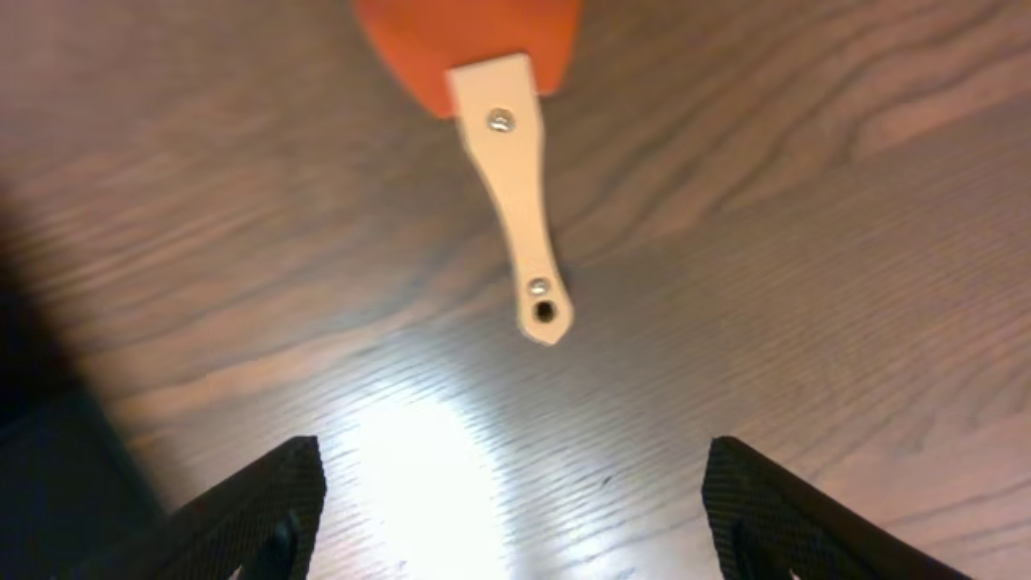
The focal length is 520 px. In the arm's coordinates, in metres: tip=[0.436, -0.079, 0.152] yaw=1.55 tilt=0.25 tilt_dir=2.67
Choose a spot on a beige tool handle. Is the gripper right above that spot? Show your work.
Beige tool handle: at (492, 82)
Where the gripper would land: (474, 293)
Gap right in the picture ≈ 0.007 m
Gap up in the picture ≈ 0.093 m
Picture right, in the arm's axes = (cos(yaw), sin(yaw)) = (cos(1.55), sin(1.55)) = (0.021, 1.000)
Picture up, in the arm's axes = (-sin(yaw), cos(yaw)) = (-1.000, 0.021)
Move = gap right * picture right + gap up * picture up = 0.007 * (0.021, 1.000) + 0.093 * (-1.000, 0.021) = (-0.093, 0.009) m
Target = tip + move = (0.436, -0.079) + (-0.093, 0.009) = (0.343, -0.070) m
Distance to move = sqrt((-0.093)^2 + 0.009^2) = 0.093 m
Lined up (within 0.02 m)? 0.093 >= 0.02, so no
